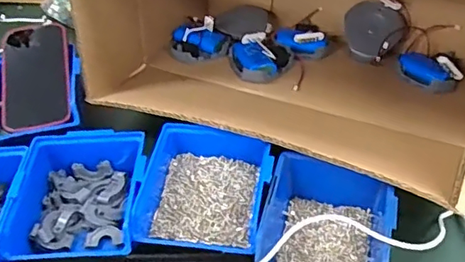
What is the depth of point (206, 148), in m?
0.503
